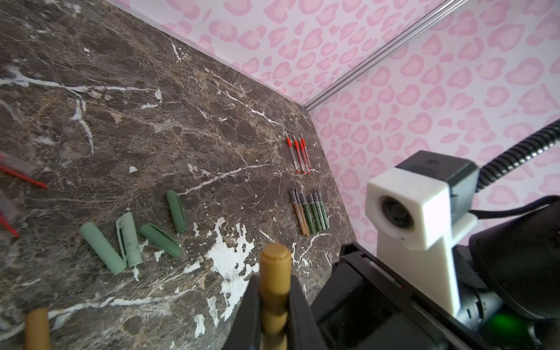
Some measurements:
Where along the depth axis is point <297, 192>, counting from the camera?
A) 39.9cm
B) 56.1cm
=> B)
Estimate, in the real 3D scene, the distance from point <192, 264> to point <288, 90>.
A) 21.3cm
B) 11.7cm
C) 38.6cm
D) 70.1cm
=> D)
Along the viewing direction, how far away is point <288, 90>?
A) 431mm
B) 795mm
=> B)
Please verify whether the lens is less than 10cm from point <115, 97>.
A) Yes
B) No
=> B)
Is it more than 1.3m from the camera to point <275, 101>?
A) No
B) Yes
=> A)
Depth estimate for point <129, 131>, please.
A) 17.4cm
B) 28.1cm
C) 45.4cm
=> B)
